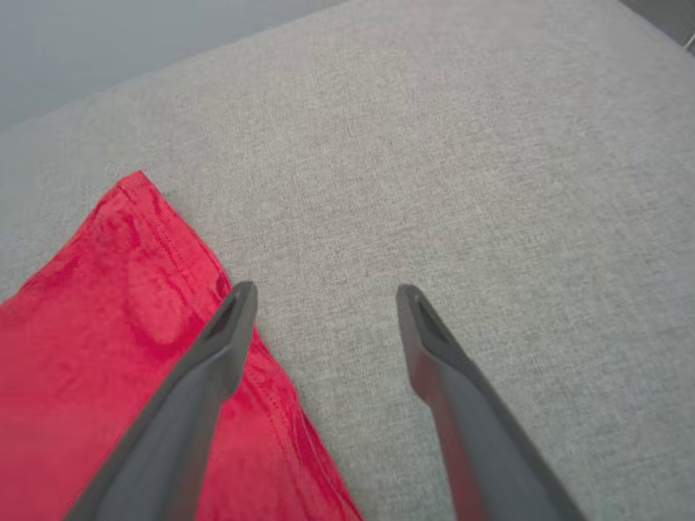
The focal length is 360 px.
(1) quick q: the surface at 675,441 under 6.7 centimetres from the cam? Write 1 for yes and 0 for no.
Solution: 0
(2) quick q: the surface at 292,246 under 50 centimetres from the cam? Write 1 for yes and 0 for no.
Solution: 1
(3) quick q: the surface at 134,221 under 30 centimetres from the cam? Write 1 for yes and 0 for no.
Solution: 1
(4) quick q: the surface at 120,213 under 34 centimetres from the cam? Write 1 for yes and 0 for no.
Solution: 1
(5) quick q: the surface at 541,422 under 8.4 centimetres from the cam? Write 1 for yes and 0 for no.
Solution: 0
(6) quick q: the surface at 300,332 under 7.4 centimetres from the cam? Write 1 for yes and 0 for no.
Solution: 0
